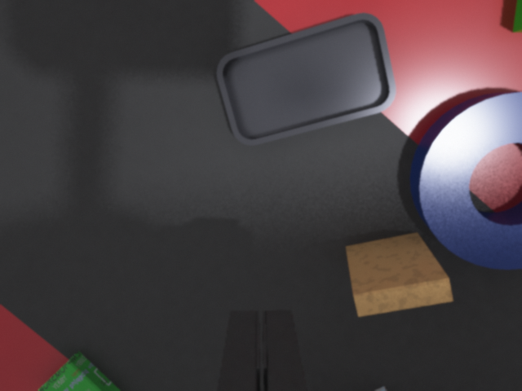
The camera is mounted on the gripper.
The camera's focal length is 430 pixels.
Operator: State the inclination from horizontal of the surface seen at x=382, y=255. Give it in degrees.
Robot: 90 degrees
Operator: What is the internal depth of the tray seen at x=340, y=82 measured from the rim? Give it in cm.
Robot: 0.8 cm
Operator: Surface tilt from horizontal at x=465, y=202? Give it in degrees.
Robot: 0 degrees
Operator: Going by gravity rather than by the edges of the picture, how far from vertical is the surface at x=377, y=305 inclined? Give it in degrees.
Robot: 90 degrees
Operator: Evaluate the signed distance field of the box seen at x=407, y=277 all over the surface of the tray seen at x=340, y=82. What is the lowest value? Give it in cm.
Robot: 5.6 cm
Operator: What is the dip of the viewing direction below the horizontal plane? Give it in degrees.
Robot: 75 degrees
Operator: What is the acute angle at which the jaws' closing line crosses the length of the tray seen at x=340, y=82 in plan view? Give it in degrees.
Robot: 15 degrees
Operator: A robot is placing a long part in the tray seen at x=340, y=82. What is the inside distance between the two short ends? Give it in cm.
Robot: 6.3 cm
